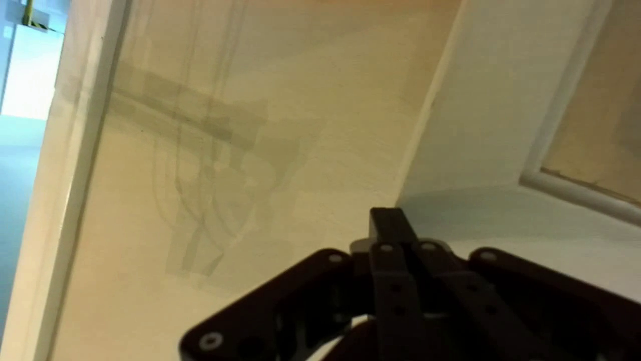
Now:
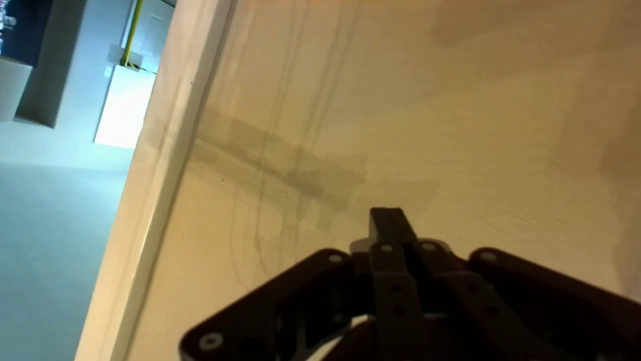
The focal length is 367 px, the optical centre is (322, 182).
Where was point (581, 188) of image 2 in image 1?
[422, 118]
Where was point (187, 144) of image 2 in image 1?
[103, 98]
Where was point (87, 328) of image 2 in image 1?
[18, 282]
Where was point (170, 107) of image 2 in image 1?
[82, 62]
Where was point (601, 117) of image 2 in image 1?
[435, 62]
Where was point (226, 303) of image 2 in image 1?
[154, 241]
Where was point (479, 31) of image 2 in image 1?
out of view
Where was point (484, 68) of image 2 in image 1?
[354, 24]
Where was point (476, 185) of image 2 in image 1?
[352, 120]
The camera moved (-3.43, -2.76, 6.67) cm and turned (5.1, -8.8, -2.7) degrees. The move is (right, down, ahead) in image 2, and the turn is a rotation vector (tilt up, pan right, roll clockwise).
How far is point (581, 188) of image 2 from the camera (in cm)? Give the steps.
In image 1: (422, 118)
Lens distortion: small
With the camera's turn undone = (422, 118) rotated by (-5.1, 8.8, 2.7) degrees = (487, 155)
Parallax in x = 487 - 581 = -94 px
Pixels from centre = 487 - 322 = 165 px
Depth = (focal length * move right - pixels from centre * move ahead) / parallax = (367 * (-3.43) - 165 * 6.67) / (-94) = (-1258.81 - 1100.55) / (-94) = -2359.36 / (-94) = 25.1 cm
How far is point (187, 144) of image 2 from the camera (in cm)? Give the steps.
In image 1: (103, 98)
Lens distortion: small
With the camera's turn undone = (103, 98) rotated by (-5.1, 8.8, 2.7) degrees = (179, 129)
Parallax in y = 129 - 144 = -15 px
Pixels from centre = 129 - 182 = -53 px
Depth = (focal length * move down - pixels from centre * move ahead) / parallax = (367 * (-2.76) - (-53) * 6.67) / (-15) = (-1012.92 - (-353.51)) / (-15) = -659.41 / (-15) = 44.0 cm
